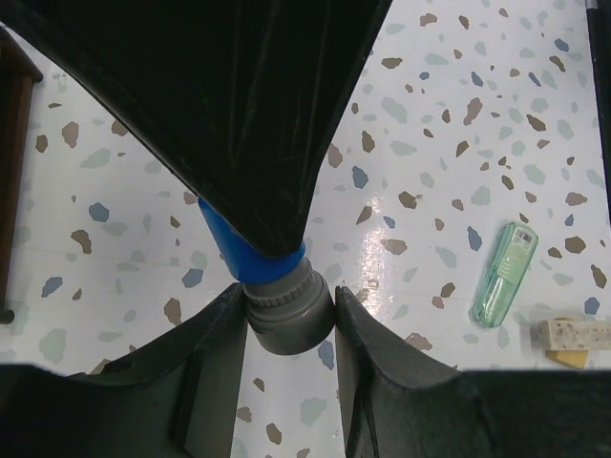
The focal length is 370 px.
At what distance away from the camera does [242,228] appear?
0.307 ft

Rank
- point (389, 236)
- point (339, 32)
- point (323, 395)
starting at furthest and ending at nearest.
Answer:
point (389, 236)
point (323, 395)
point (339, 32)

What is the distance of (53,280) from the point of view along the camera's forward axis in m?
0.247

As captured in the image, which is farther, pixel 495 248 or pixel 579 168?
pixel 579 168

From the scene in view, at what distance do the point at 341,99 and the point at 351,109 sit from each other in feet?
0.767

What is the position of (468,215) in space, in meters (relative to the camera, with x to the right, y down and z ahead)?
(0.126, -0.014, 0.298)

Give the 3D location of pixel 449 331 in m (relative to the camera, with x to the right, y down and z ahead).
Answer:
(0.101, 0.073, 0.273)

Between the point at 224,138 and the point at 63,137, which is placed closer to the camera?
the point at 224,138

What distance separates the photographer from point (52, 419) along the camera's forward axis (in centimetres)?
3.8

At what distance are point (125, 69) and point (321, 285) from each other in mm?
91

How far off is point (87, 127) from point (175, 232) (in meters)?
0.106

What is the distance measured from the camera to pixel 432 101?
320 mm

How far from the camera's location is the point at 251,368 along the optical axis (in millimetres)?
250

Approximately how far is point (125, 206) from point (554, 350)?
12.90 inches

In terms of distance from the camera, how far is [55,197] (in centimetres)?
26.0

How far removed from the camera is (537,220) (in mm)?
305

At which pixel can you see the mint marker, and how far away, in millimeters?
[505, 274], 276 millimeters

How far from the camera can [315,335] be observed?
0.131 meters
